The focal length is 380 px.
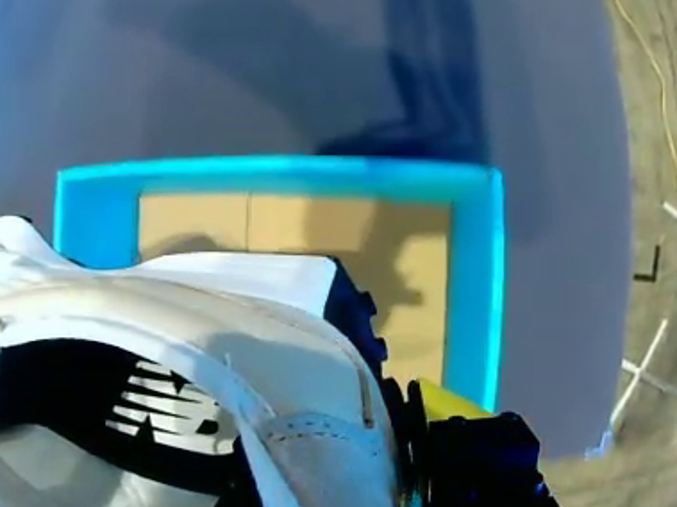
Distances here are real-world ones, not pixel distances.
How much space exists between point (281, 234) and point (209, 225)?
0.271 feet

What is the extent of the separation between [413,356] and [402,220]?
0.143 meters

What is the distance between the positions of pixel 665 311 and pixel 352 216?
4.935 ft

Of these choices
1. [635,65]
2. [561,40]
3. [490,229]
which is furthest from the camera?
[635,65]

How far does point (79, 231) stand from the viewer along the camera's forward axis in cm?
30.0

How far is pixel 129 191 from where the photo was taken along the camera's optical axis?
37.9 centimetres

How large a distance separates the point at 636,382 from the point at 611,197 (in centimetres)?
130.9

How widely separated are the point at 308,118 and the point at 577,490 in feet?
5.778

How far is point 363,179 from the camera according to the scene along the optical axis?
0.918ft

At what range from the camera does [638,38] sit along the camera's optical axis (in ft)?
3.420

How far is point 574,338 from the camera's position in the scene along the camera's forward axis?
372 millimetres

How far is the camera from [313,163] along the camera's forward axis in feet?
0.815

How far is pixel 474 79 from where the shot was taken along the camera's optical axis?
37.0 cm

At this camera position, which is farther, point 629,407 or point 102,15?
point 629,407

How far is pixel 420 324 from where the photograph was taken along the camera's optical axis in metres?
0.382

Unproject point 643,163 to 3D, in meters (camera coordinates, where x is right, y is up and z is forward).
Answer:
(1.169, 0.342, 1.077)

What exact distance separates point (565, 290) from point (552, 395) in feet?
0.429

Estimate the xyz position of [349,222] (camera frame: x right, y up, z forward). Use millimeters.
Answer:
(11, 32, 386)

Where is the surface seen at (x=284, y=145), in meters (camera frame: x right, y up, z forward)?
(-0.059, 0.114, 0.391)

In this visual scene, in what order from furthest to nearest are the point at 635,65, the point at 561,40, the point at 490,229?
the point at 635,65, the point at 561,40, the point at 490,229

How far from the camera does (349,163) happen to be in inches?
9.71

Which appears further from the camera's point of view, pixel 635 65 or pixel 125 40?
pixel 635 65
